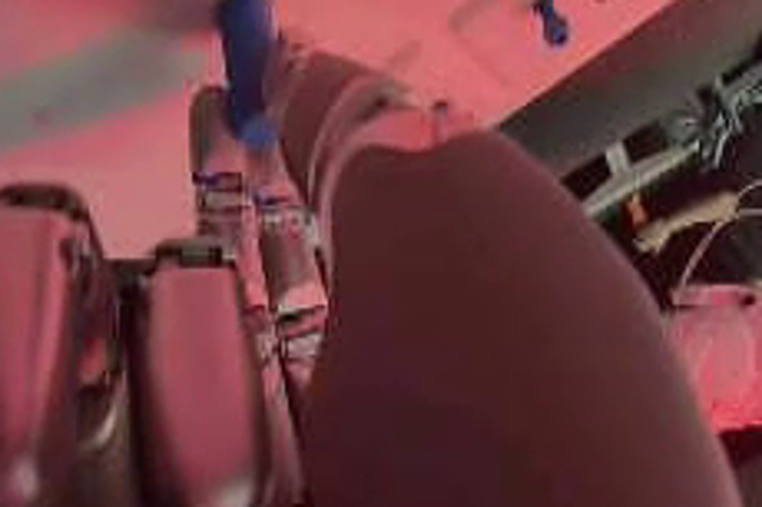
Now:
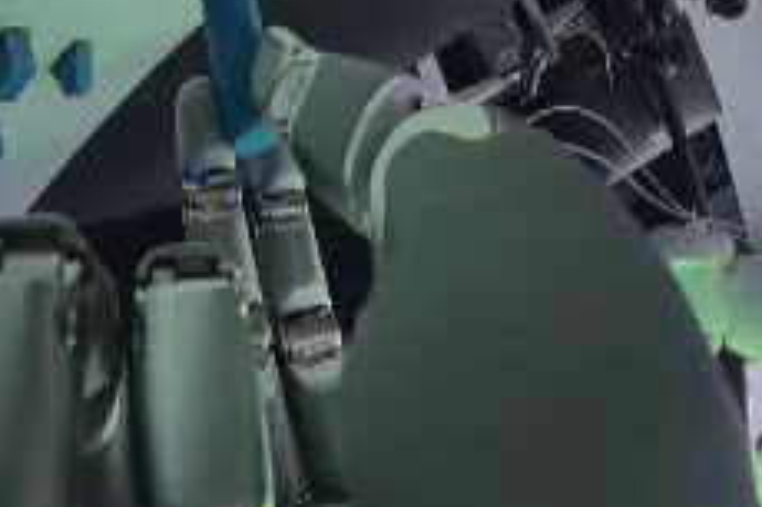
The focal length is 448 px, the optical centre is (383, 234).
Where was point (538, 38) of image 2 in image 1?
[719, 108]
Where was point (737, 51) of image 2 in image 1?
out of view
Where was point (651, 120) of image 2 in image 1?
out of view
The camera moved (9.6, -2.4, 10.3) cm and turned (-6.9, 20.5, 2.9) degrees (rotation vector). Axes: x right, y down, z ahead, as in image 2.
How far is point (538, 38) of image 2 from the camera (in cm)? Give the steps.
In image 1: (719, 108)
Lens distortion: too large to triangulate
Depth by eye ≈ 122.6 cm
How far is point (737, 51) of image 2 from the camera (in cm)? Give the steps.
In image 1: out of view, so can't triangulate
Depth by eye ≈ 221.1 cm
